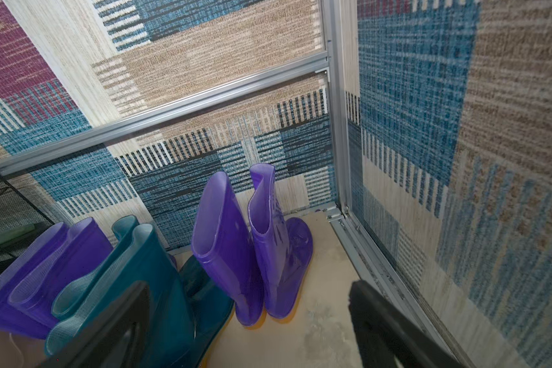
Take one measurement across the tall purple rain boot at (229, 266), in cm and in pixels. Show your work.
Physical size ≈ 26.4 cm
Endpoints: (202, 193), (252, 326)
Size in the image = √((252 − 202)² + (326 − 193)²) = 142 px
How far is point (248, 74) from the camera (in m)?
0.499
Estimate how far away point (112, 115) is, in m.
0.510
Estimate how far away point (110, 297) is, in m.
0.268
